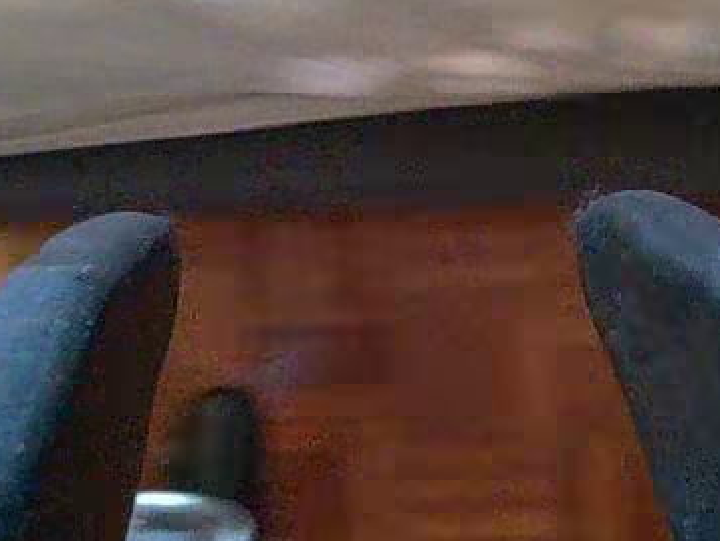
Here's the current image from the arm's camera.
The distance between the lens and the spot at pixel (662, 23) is 27.8 cm.
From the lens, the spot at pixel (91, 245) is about 8.1 cm away.
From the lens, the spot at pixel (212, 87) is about 35.0 cm away.
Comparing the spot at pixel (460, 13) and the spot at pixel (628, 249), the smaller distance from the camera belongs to the spot at pixel (628, 249).
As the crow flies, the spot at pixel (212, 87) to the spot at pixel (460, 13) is 12.0 cm.
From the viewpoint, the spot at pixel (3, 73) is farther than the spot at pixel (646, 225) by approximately 24.6 cm.
